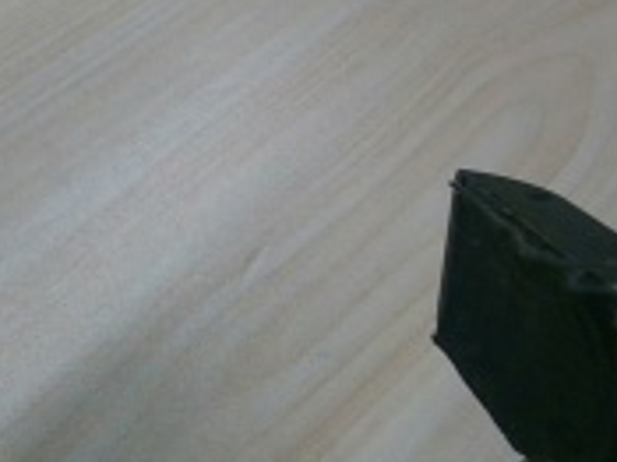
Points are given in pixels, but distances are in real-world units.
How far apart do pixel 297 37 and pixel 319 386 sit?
0.083m

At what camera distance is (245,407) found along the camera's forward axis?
14.0 centimetres

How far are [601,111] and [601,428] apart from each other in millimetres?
136

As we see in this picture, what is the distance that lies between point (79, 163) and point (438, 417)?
84 millimetres

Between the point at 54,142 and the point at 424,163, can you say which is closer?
the point at 54,142

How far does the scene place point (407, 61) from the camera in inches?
7.37

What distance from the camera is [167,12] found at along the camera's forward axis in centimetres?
17.6

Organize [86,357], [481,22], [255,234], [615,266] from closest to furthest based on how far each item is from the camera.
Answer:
[615,266], [86,357], [255,234], [481,22]

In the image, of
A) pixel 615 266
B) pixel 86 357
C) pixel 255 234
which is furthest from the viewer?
pixel 255 234

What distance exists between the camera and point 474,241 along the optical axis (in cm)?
9.5

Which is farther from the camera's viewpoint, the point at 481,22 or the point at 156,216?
the point at 481,22

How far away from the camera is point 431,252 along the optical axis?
0.166 meters

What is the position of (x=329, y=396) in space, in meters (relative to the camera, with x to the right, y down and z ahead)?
(0.003, 0.030, 0.146)

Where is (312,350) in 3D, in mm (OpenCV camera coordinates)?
(0, 22, 149)

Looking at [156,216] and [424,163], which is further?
[424,163]

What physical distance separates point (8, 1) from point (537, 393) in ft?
0.460

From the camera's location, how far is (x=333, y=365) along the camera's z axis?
0.149 metres

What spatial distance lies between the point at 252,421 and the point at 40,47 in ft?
0.304

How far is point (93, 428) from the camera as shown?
131mm

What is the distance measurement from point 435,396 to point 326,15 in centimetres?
9.2

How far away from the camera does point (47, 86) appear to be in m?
0.158

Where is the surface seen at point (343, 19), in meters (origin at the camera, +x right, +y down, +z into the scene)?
(0.008, -0.052, 0.189)

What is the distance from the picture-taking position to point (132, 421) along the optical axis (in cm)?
13.3
